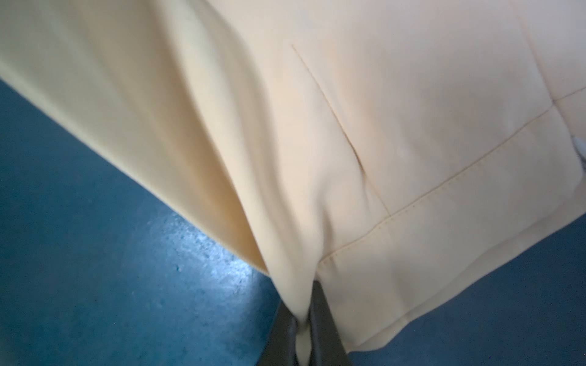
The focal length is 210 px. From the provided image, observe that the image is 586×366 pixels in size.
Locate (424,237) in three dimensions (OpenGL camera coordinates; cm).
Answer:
(5.9, -2.7, -9.8)

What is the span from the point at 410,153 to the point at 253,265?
9.2 cm

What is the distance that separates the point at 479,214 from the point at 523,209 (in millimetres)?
21

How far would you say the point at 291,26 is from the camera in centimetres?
9.4

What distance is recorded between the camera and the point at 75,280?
10.6cm

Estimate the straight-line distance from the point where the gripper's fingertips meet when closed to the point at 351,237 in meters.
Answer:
0.04

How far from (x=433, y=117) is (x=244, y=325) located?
5.28 inches

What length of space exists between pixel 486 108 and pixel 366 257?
0.09m

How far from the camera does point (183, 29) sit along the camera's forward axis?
0.09 meters

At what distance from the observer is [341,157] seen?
0.10 meters

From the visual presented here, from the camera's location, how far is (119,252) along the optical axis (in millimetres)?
105

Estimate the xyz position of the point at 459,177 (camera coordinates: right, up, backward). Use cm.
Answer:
(7.8, 0.0, -10.1)

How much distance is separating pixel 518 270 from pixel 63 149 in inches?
9.30

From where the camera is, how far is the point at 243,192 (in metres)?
0.10

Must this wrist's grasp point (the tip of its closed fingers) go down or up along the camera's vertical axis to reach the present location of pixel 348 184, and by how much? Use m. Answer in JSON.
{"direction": "up", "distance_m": 0.048}

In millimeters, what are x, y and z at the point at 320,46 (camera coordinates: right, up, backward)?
(9, 57, -95)

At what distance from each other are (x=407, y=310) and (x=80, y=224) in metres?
0.17

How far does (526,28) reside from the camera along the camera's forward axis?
0.325 feet

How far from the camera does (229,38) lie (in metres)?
0.09

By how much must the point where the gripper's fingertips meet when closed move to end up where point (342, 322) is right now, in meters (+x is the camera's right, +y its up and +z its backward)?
(0.021, -0.014, -0.004)

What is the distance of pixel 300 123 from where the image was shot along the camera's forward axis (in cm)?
9.6

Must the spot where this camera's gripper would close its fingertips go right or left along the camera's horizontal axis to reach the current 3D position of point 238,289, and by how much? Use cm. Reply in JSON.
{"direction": "left", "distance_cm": 3.0}
